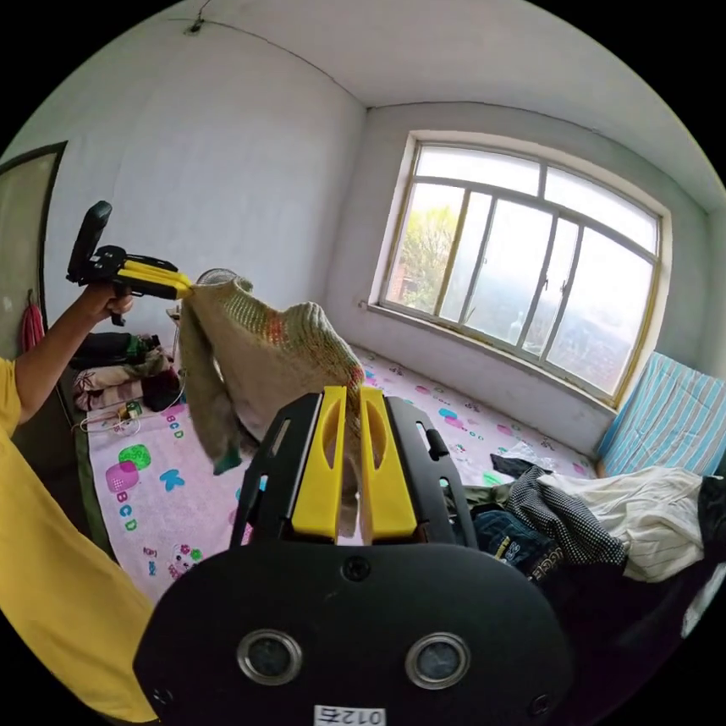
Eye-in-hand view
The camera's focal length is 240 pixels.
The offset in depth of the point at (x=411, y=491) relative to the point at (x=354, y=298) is -2.26 metres.
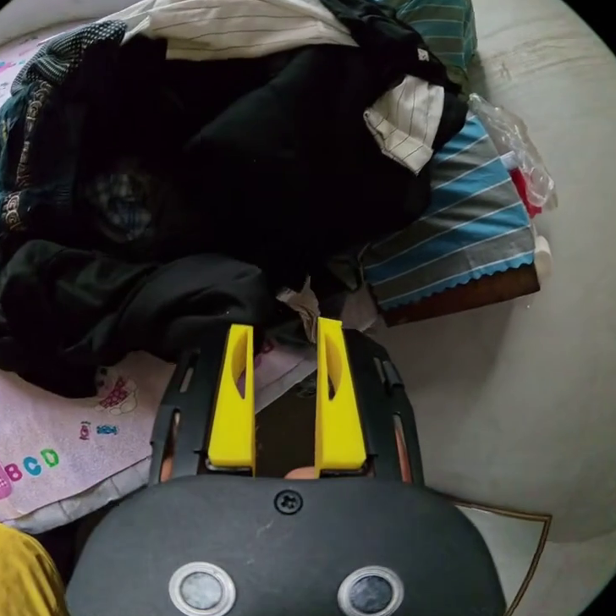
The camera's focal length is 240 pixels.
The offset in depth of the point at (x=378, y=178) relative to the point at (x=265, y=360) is -0.14 metres.
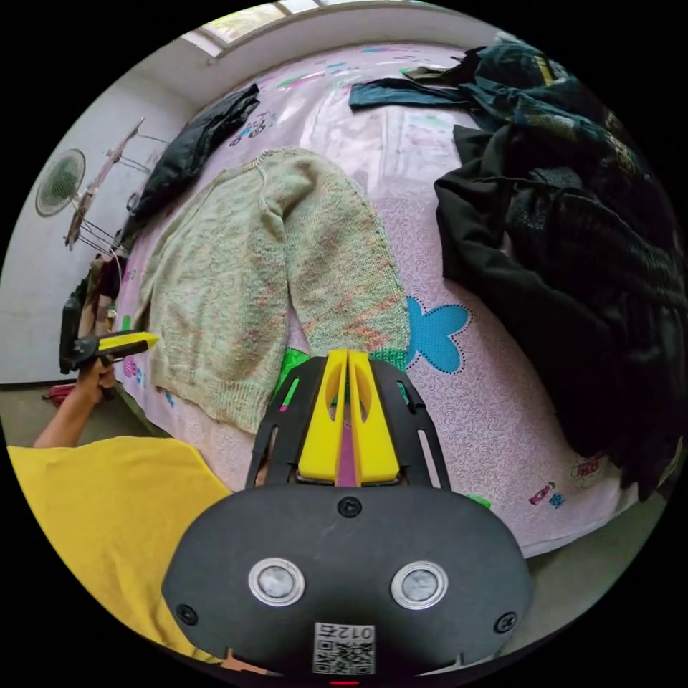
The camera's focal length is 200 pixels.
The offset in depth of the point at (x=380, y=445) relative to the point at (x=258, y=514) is 0.03 metres.
